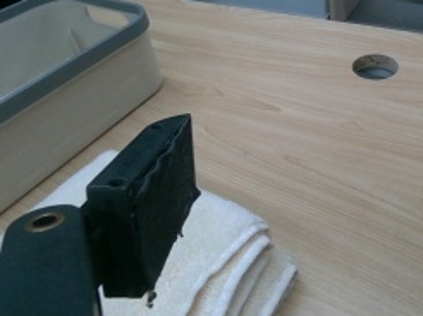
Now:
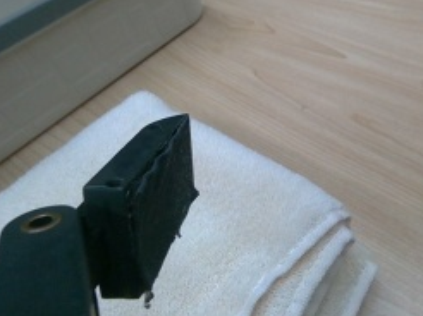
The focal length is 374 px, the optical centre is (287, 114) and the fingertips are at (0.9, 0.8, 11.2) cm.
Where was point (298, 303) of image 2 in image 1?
[227, 292]
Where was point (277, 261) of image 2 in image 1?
[212, 264]
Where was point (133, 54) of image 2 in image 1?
[103, 121]
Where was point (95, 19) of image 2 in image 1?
[70, 97]
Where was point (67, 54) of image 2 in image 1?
[47, 126]
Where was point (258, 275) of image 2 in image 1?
[197, 275]
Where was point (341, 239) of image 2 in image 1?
[259, 244]
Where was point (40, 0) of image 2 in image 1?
[26, 86]
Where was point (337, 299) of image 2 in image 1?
[263, 292]
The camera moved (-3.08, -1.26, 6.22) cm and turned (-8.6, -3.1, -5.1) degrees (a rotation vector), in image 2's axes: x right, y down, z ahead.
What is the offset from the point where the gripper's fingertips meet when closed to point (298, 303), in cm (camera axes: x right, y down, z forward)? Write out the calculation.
Same point in image 1: (227, 292)
Lens distortion: small
Without the rotation = (227, 292) rotated by (8.6, 3.1, 5.1) degrees = (238, 222)
Shift in y = 222 − 303 = -81 px
Pixels from centre = 222 − 114 = 108 px
Depth = (focal length × move down − pixels from centre × move ahead) ÷ shift = (374 × (-1.26) − 108 × 6.22) ÷ (-81) = (-471.24 − 671.76) ÷ (-81) = -1143 ÷ (-81) = 14.1 cm
Right of the camera = (x − centre x) × depth ÷ focal length = (298 − 287) × 14.1 ÷ 374 = 0.4 cm
Down from the camera = (y − centre y) × depth ÷ focal length = (303 − 114) × 14.1 ÷ 374 = 7.1 cm
Offset = (right, down, depth) − fingertips = (0.4, 7.1, 14.1) − (0.9, 0.8, 11.2) = (-0.5, 6.3, 2.9) cm
Between the fingers? no
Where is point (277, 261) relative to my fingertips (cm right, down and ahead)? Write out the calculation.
Same point in image 1: (212, 264)
Lens distortion: small
Without the rotation = (212, 264) rotated by (8.6, 3.1, 5.1) degrees = (226, 195)
Shift in y = 195 − 261 = -66 px
Pixels from centre = 195 − 114 = 81 px
Depth = (focal length × move down − pixels from centre × move ahead) ÷ shift = (374 × (-1.26) − 81 × 6.22) ÷ (-66) = (-471.24 − 503.82) ÷ (-66) = -975.06 ÷ (-66) = 14.8 cm
Right of the camera = (x − centre x) × depth ÷ focal length = (277 − 287) × 14.8 ÷ 374 = -0.4 cm
Down from the camera = (y − centre y) × depth ÷ focal length = (261 − 114) × 14.8 ÷ 374 = 5.8 cm
Offset = (right, down, depth) − fingertips = (-0.4, 5.8, 14.8) − (0.9, 0.8, 11.2) = (-1.3, 5.0, 3.6) cm
Between the fingers? no
